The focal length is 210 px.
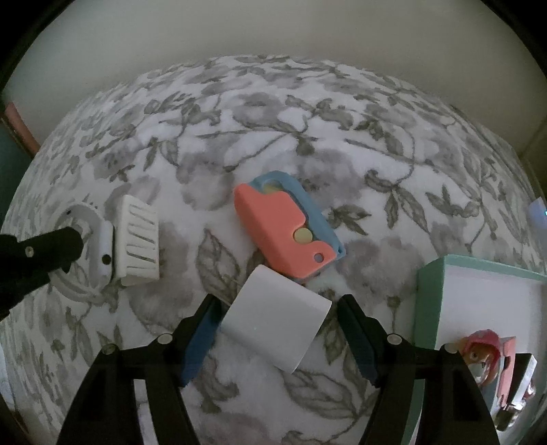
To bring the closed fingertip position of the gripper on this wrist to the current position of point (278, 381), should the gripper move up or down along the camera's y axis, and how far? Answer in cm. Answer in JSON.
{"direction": "down", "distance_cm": 4.6}

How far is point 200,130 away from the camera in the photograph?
0.174 meters

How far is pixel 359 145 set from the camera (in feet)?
0.545

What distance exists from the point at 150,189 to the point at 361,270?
0.179 metres

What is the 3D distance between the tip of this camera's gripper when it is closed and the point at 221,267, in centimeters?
4.1

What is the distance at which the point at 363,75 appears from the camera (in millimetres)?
233

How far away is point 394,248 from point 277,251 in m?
0.084

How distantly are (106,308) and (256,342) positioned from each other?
4.98 inches

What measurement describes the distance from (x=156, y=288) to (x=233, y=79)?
0.278m

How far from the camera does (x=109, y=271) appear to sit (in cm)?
8.7

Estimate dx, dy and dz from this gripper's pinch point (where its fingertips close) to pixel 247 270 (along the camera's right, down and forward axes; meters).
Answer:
(-0.020, -0.018, 0.000)

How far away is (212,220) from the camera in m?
0.143

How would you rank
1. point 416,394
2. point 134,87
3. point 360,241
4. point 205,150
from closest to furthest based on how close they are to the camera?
point 416,394
point 360,241
point 205,150
point 134,87

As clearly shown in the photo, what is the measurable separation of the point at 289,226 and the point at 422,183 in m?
0.131

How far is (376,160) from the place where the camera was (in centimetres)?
14.9

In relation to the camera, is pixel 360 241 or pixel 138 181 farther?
pixel 138 181

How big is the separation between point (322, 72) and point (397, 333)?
33.0 cm

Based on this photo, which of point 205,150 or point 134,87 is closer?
point 205,150

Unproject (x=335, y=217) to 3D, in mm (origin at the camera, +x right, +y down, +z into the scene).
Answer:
(40, -16, 142)

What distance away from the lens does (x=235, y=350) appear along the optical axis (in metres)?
0.111

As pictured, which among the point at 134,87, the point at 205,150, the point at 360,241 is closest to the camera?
the point at 360,241

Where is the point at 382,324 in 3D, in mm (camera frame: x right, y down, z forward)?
(67, 53, 114)

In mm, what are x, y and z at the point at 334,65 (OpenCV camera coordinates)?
(93, -285, 244)

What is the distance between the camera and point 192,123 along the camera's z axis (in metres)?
0.181

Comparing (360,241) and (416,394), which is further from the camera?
(360,241)

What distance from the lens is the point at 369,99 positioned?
201 millimetres

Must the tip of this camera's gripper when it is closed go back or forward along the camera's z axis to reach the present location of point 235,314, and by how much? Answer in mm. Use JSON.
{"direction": "back", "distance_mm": 34}
